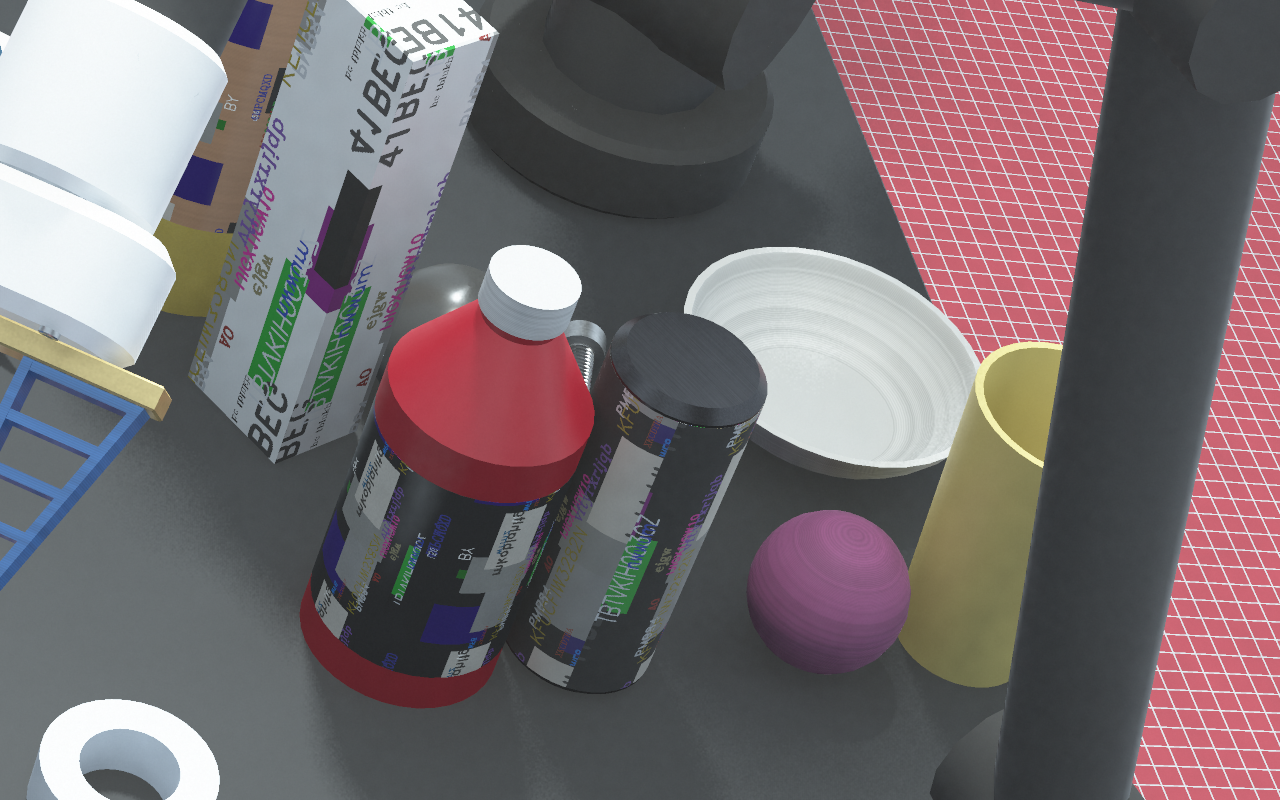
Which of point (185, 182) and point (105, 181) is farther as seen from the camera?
point (185, 182)

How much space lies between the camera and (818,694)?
1418 mm

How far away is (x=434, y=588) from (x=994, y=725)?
0.676ft

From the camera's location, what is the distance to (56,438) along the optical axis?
2.933 ft

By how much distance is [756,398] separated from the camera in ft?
4.304

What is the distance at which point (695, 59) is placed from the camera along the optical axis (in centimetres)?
154.0

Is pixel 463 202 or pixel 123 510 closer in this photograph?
pixel 123 510

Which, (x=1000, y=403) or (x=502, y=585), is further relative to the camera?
(x=1000, y=403)

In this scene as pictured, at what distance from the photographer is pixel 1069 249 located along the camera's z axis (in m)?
3.078

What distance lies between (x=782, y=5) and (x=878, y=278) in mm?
110

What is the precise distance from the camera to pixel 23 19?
905 millimetres

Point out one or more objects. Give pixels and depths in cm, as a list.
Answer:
- bowl (842, 360): 155.2 cm
- can (638, 500): 131.9 cm

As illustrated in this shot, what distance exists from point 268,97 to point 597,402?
0.175 m

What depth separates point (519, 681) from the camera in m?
1.377

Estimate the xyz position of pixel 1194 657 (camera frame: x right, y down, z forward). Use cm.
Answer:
(37.5, 17.4, 277.1)

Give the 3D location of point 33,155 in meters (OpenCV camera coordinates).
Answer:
(-0.131, -0.053, 0.887)

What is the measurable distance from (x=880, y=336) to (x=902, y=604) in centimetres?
18.0

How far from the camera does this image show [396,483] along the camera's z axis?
1298mm
